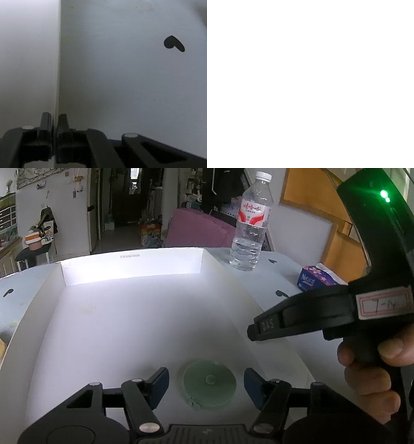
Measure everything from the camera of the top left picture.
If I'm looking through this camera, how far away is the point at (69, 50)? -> 23.9 centimetres
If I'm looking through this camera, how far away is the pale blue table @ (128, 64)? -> 24.0 centimetres
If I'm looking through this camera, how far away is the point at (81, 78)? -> 22.0 centimetres
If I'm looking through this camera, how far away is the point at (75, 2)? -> 29.1 centimetres
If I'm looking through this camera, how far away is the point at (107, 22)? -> 27.5 centimetres
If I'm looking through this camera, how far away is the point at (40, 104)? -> 19.6 centimetres
